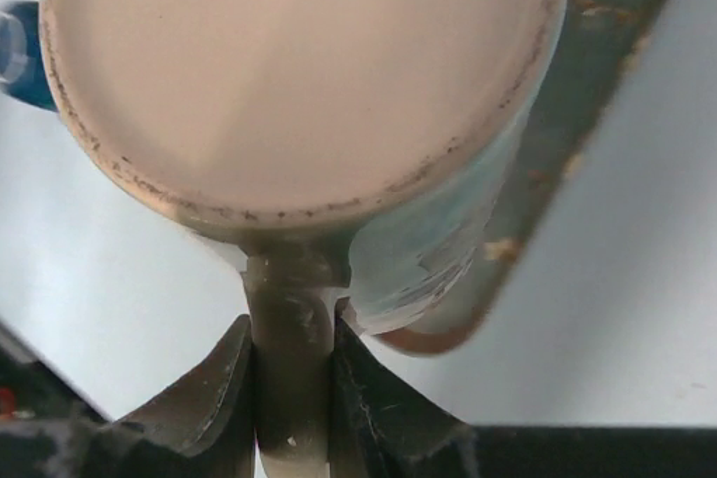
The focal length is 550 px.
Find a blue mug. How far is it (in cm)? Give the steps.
Position in the image: (13, 34)
Endpoints: (7, 3), (25, 102)
Size in pixels = sqrt((25 - 7)**2 + (102 - 3)**2) = 101 px
Real size ~ 6.6 cm
Depth = focal length * real size / size in pixels = 550 * 6.6 / 101 = 35.9 cm
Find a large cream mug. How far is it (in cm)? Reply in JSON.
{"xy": [312, 91], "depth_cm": 7.8}
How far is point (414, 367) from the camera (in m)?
0.351
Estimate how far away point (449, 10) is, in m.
0.076
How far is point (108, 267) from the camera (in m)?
0.523
